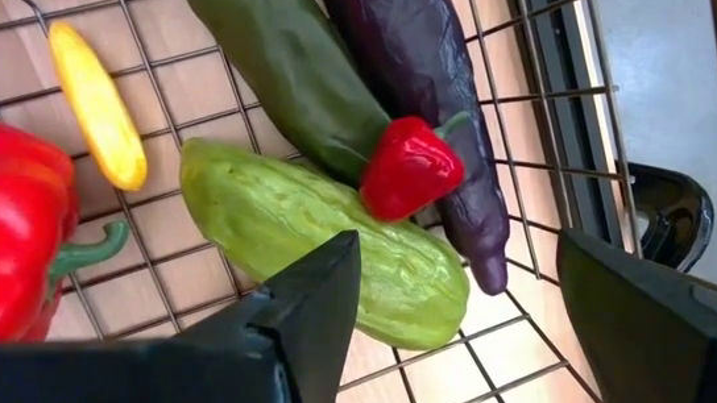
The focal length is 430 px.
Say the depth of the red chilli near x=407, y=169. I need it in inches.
roughly 6 inches

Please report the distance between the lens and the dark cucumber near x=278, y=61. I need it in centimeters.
roughly 15 centimeters

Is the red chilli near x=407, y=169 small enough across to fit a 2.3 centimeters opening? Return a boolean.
false

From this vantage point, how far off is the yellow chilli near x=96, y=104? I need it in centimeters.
roughly 16 centimeters

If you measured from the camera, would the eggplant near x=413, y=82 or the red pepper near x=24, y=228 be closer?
the red pepper

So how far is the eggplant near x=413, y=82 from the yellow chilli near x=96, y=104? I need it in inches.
roughly 5 inches

